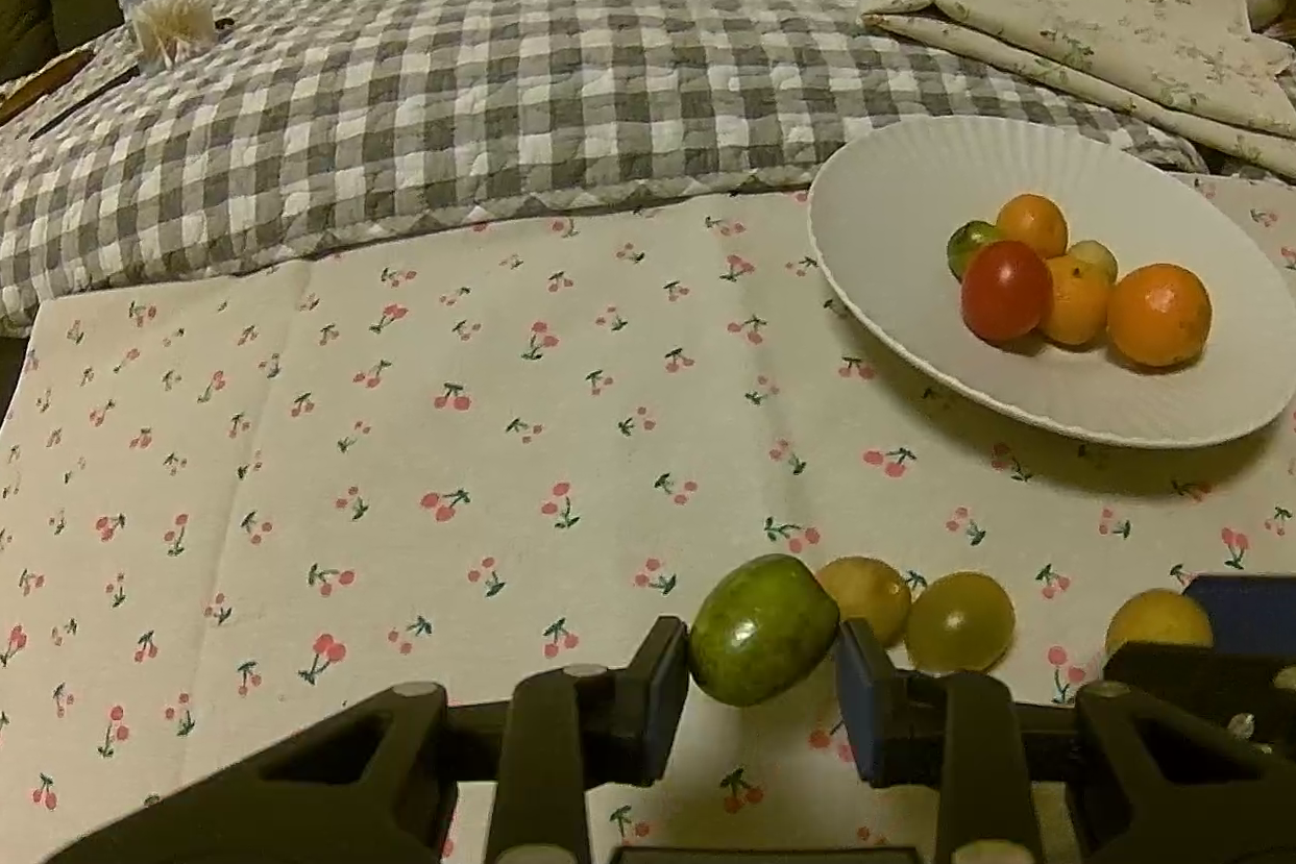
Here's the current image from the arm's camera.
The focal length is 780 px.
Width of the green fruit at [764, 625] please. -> approx. 3.1 cm
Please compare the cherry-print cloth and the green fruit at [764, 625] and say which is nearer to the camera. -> the green fruit
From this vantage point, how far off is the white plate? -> approx. 31.5 cm
